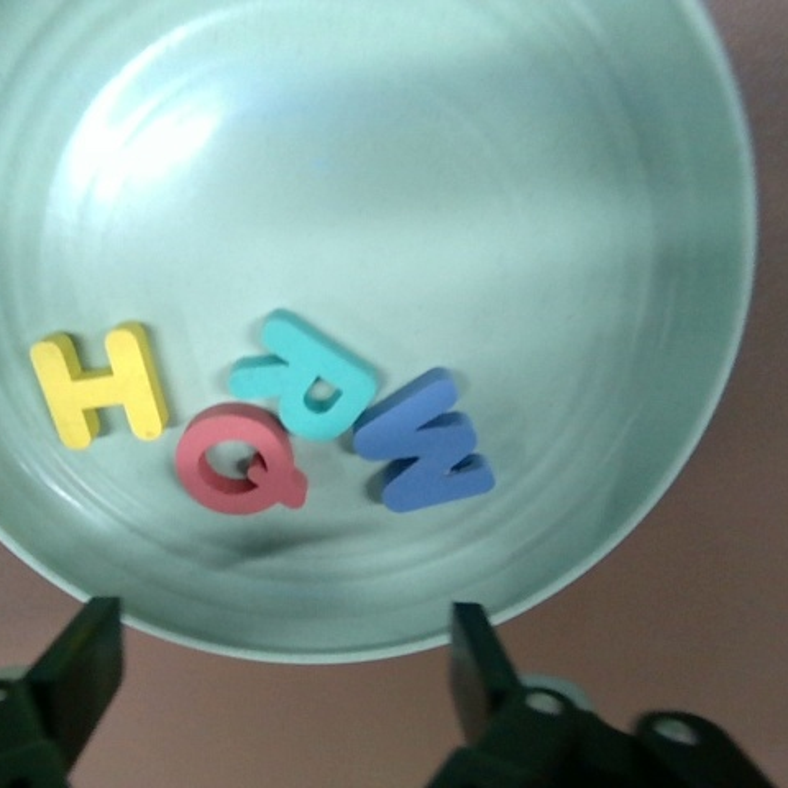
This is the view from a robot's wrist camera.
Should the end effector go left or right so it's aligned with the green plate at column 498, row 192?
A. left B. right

B

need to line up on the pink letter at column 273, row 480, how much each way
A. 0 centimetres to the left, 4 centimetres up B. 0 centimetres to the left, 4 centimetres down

A

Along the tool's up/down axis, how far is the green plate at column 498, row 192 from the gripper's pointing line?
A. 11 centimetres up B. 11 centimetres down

A

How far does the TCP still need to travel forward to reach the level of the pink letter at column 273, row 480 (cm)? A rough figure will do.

2 centimetres.

